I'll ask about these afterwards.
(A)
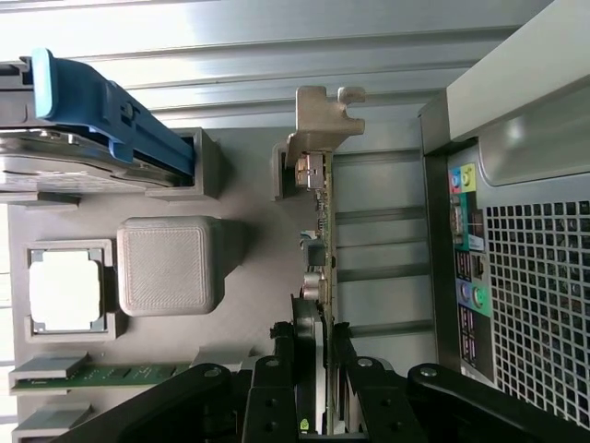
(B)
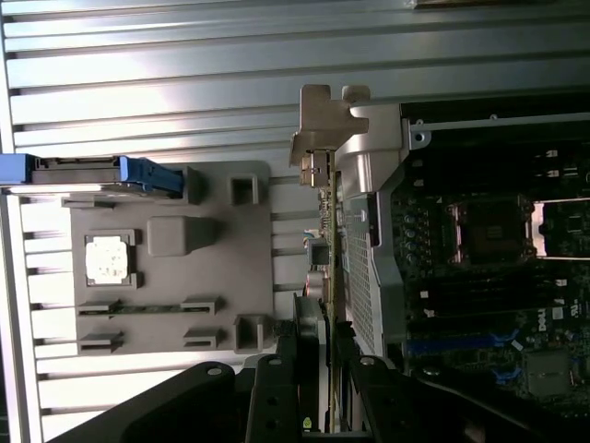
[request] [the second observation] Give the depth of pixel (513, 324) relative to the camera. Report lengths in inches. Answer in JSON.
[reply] {"estimate_in": 15.5}
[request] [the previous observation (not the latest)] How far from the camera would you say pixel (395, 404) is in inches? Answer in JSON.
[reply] {"estimate_in": 3.1}
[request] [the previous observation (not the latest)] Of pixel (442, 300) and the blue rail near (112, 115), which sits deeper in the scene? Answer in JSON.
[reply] {"estimate": "pixel (442, 300)"}
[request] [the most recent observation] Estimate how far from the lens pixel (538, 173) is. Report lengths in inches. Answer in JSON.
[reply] {"estimate_in": 15.2}
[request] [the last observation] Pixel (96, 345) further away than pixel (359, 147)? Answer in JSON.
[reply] {"estimate": true}
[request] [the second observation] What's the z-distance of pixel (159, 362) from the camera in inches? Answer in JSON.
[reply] {"estimate_in": 16.1}
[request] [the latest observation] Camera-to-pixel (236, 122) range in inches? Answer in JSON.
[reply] {"estimate_in": 15.9}
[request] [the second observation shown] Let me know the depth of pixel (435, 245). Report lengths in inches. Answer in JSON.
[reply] {"estimate_in": 15.3}
